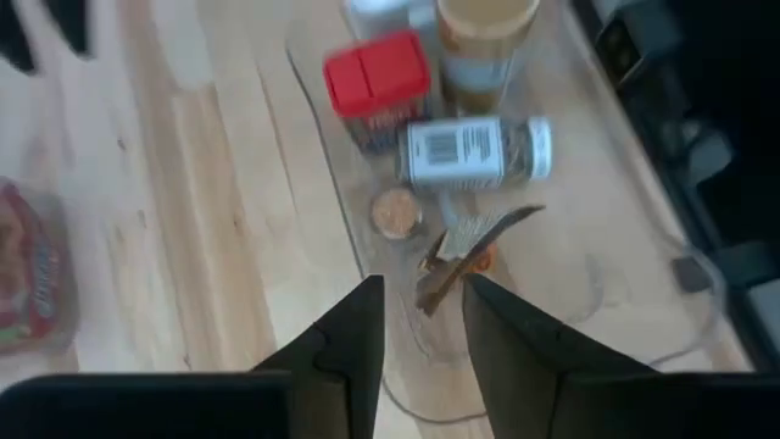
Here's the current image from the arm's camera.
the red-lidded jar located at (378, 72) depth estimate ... 25.1 centimeters
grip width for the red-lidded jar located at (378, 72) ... 6.3 centimeters
